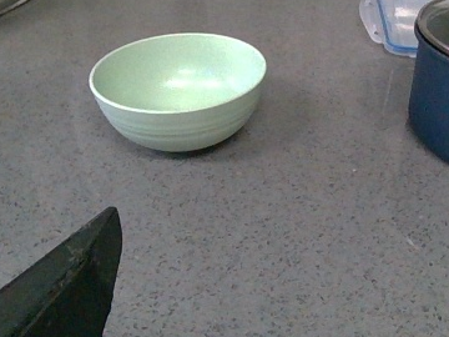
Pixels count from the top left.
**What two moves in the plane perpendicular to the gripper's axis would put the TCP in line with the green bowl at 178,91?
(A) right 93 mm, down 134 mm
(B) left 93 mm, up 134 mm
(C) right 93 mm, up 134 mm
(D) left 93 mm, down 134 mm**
(D)

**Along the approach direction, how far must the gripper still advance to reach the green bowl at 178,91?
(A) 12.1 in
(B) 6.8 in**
(A)

